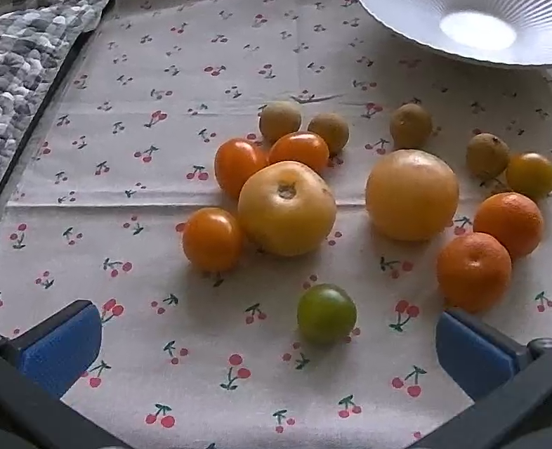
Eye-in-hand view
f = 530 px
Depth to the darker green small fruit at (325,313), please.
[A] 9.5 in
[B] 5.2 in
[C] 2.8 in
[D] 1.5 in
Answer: A
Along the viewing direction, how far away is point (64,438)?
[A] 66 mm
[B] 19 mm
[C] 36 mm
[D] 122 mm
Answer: A
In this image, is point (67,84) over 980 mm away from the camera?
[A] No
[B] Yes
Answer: A
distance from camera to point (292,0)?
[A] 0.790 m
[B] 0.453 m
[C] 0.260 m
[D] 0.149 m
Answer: B
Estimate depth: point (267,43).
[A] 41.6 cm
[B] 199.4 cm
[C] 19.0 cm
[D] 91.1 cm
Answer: A
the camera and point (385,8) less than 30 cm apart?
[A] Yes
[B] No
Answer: B
